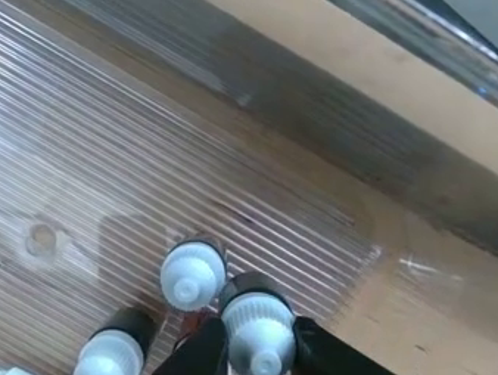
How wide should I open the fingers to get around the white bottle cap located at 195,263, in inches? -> roughly 0.7 in
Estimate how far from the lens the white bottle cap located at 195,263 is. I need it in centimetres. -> The white bottle cap located at 195,263 sits about 13.5 cm away.
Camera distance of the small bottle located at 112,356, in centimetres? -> 14.3 cm from the camera.
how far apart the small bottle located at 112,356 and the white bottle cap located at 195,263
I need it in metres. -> Around 0.038 m, point to point.
